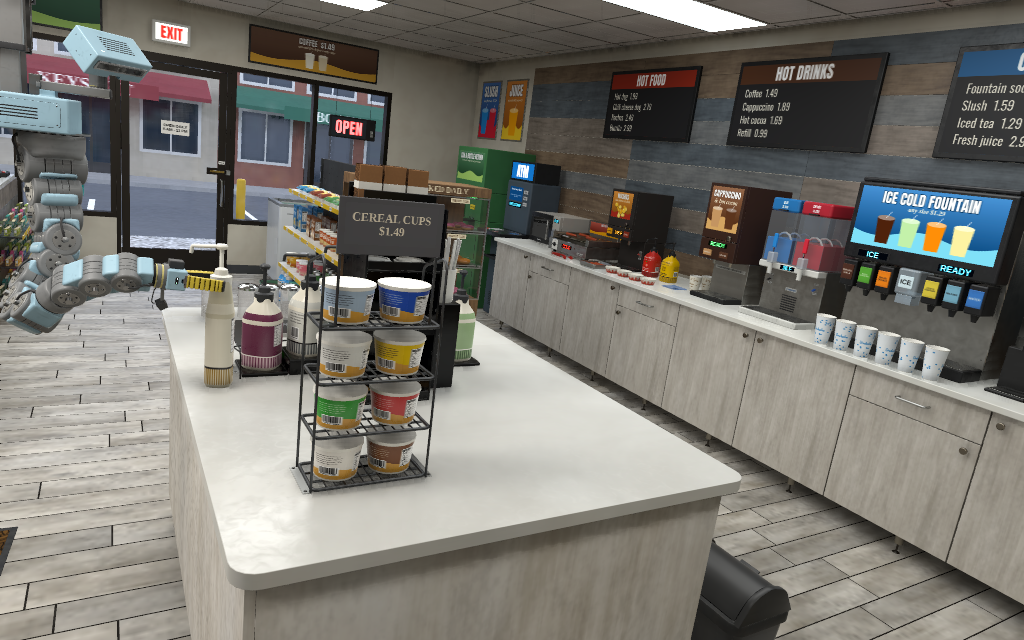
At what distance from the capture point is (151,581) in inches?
94.57

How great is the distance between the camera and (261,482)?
140.2 cm

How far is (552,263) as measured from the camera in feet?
18.574

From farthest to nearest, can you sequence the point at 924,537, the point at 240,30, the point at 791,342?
the point at 240,30 → the point at 791,342 → the point at 924,537

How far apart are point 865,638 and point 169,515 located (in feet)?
9.311

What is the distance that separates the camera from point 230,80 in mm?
7013

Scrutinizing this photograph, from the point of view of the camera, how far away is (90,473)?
305.6 cm

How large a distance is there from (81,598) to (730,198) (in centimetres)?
389.7

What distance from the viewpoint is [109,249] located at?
6872 millimetres

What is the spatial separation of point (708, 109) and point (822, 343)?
2.364 metres

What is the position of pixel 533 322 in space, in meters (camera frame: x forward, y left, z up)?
(5.926, -0.189, -0.022)

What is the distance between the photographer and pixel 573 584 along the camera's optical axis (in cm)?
157.3

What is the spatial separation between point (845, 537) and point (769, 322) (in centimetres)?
124.0

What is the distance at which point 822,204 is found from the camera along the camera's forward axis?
3.787 m

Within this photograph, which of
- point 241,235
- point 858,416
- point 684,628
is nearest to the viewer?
point 684,628

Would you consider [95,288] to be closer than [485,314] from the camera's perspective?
Yes

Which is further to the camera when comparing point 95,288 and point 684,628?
point 684,628

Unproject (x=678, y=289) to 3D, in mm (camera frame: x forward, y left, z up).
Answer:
(4726, -1170, 214)

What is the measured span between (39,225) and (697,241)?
4.408 meters

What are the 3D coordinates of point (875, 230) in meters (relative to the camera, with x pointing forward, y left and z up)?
(3.480, -1.881, 0.463)

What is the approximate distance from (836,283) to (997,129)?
1.078 meters

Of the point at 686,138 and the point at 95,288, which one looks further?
the point at 686,138

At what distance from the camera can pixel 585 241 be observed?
18.229 feet
